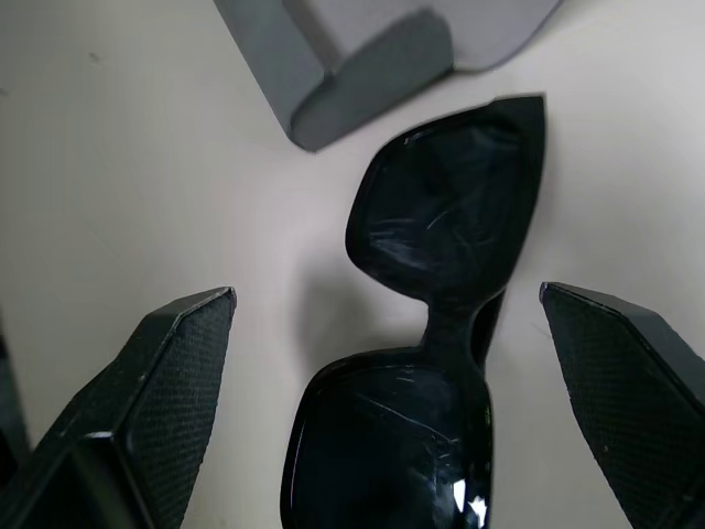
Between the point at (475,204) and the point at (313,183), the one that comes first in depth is the point at (475,204).
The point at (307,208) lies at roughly 14.0 centimetres from the camera.
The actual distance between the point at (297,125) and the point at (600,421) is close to 11.6 centimetres.
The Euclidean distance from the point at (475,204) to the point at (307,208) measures 5.2 centimetres.
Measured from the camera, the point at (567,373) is 9.0 centimetres away.
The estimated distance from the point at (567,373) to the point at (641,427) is 2.3 centimetres.
